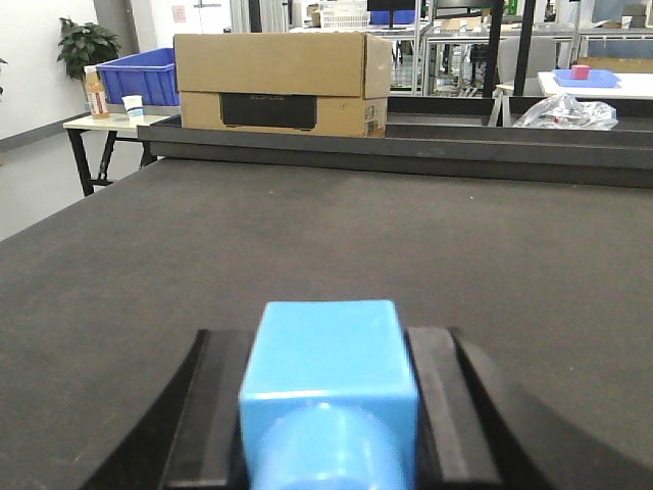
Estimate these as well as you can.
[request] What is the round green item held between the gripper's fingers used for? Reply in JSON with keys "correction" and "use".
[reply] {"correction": "The item between the fingers is blue and block-shaped, not round and green.", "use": null}
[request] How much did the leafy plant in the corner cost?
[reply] The photo can't tell us what the plant cost.
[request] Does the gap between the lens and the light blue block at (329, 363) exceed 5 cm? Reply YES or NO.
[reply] YES
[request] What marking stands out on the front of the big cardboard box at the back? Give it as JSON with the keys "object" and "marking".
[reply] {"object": "cardboard box", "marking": "a black rectangle on its front"}
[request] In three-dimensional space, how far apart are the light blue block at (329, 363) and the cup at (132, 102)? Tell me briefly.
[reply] 189.1 cm or so.
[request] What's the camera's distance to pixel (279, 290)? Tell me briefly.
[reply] Roughly 69.6 cm from the viewpoint.
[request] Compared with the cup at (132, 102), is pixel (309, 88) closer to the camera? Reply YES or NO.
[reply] YES
